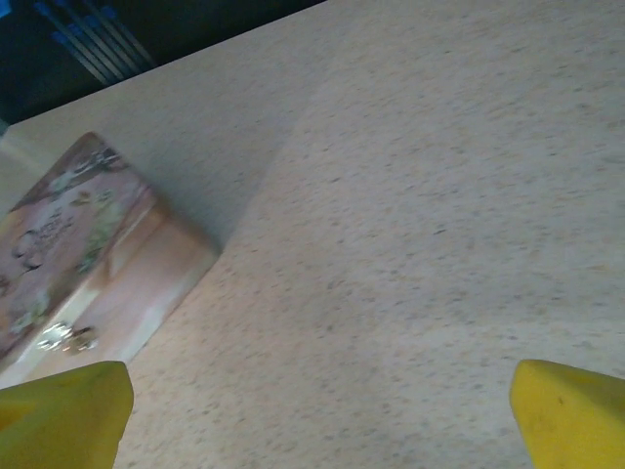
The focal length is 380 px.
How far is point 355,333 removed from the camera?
0.258 m

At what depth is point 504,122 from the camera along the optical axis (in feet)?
0.946

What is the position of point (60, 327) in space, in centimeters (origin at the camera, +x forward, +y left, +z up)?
(26.4, 17.7, -6.2)

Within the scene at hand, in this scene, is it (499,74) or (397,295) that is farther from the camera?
(499,74)

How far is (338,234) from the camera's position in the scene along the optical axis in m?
0.301

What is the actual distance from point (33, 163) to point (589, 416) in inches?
29.60

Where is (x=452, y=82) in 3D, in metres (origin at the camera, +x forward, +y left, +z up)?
(0.327, -0.120, 0.134)

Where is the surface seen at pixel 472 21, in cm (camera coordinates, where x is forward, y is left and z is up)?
(35.3, -14.7, 20.2)

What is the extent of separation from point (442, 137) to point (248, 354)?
8.91 inches

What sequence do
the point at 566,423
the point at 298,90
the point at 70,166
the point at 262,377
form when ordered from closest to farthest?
1. the point at 566,423
2. the point at 262,377
3. the point at 70,166
4. the point at 298,90

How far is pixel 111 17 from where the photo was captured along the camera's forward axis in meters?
0.542

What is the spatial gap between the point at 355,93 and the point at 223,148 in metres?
0.153

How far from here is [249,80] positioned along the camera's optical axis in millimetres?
458

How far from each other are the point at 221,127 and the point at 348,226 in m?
0.224

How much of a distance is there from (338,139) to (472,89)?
11.9cm

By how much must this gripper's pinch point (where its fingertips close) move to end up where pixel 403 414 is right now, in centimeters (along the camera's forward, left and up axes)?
(13.0, -5.1, -6.9)

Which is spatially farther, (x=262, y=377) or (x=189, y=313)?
(x=189, y=313)

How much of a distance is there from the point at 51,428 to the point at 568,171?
0.963 ft

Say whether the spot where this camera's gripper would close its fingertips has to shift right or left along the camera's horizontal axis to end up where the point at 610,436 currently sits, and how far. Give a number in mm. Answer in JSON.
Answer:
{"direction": "right", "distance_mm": 49}

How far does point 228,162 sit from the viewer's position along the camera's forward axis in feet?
1.312

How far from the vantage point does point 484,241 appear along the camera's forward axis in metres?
0.252

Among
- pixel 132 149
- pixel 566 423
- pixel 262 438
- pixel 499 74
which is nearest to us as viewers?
pixel 566 423

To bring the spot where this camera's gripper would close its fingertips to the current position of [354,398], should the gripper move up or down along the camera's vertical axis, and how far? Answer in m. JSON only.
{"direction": "down", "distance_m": 0.065}

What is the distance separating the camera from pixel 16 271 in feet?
1.014

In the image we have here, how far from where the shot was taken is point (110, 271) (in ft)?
0.880

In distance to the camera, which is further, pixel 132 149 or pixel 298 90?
pixel 132 149

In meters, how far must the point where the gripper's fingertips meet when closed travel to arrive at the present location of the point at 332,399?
0.166
